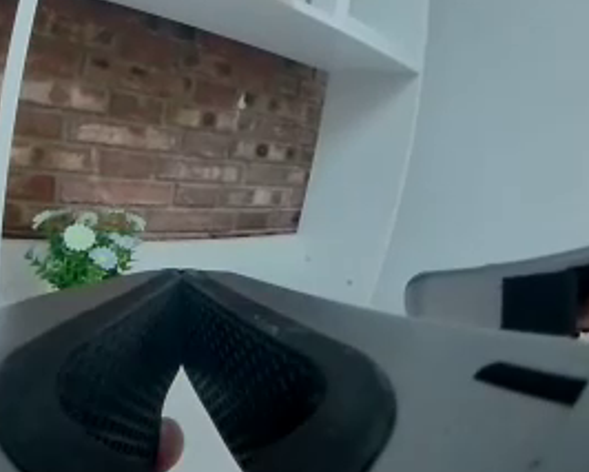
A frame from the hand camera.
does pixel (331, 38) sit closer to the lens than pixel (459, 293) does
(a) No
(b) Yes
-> (a) No
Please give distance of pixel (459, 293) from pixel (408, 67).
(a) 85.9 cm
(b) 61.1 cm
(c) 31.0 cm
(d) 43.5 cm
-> (b) 61.1 cm
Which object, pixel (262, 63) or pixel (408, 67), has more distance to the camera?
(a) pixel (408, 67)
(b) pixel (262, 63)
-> (b) pixel (262, 63)
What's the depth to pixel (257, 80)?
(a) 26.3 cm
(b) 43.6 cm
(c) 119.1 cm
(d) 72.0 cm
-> (d) 72.0 cm
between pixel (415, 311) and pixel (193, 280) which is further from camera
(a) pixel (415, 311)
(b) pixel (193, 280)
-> (a) pixel (415, 311)
